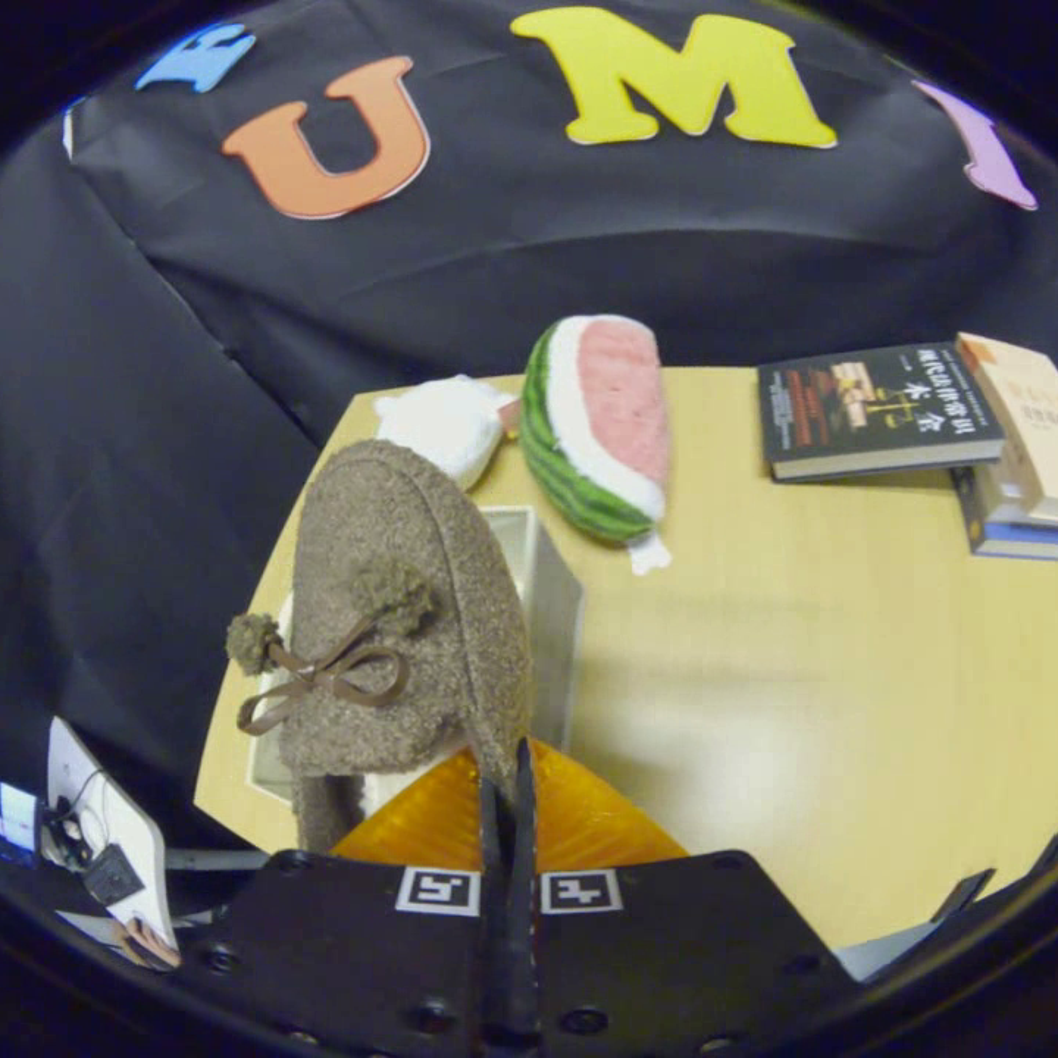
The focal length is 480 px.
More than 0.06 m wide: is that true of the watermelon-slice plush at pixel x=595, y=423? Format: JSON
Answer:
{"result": true}
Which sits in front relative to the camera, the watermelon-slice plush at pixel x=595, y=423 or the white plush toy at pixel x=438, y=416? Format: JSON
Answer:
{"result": "watermelon-slice plush"}
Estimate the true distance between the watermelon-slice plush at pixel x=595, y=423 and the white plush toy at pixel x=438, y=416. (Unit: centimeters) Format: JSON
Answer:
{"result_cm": 18.8}
